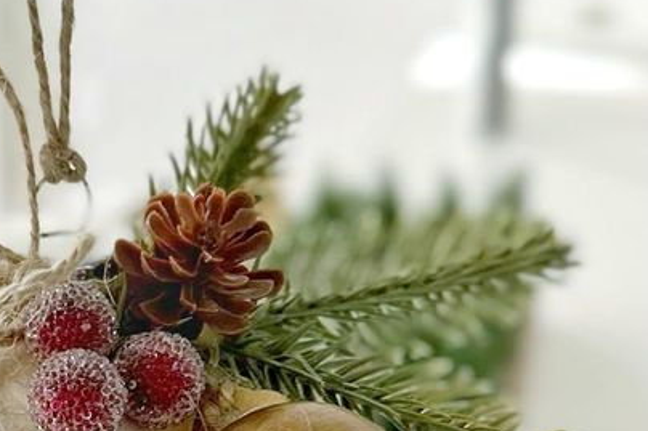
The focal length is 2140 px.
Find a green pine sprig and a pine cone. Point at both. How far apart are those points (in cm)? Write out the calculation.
Green pine sprig: pixel (421, 412), depth ≈ 32.6 cm
Pine cone: pixel (198, 261), depth ≈ 32.6 cm
Offset across the image ≈ 4.1 cm
Depth offset = 32.6 − 32.6 = 0.0 cm
Total distance = √(offset across the image² + depth offset²) = √(4.1² + 0.0²) = 4.1 cm
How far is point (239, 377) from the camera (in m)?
0.340
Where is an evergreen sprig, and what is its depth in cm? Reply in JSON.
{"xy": [388, 303], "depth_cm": 35.5}
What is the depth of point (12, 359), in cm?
34.1
